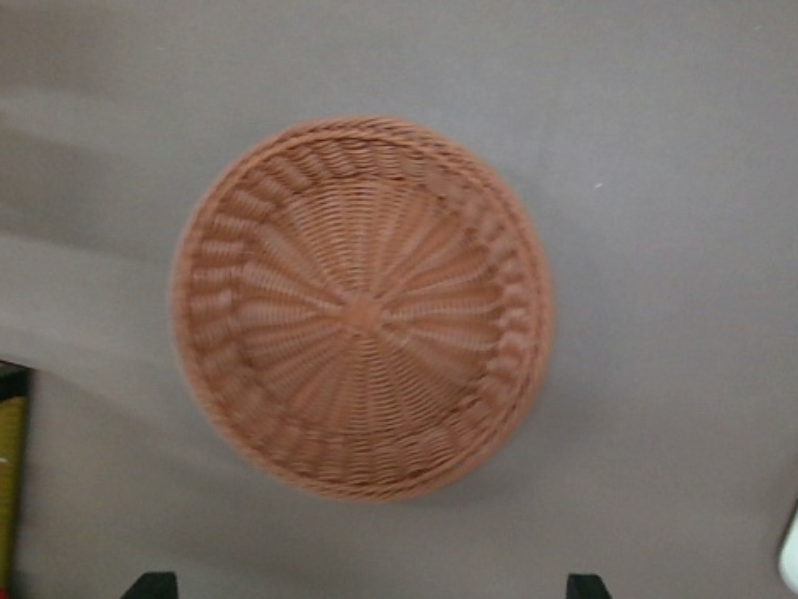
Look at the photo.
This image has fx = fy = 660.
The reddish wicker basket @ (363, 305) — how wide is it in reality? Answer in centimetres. 29.0 centimetres
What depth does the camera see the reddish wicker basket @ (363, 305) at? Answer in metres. 0.539 metres
